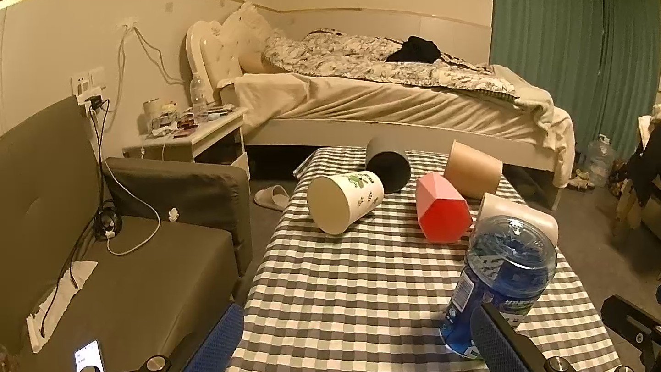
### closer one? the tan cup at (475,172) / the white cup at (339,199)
The white cup

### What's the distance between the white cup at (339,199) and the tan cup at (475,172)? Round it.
9 inches

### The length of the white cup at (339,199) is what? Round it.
4 inches

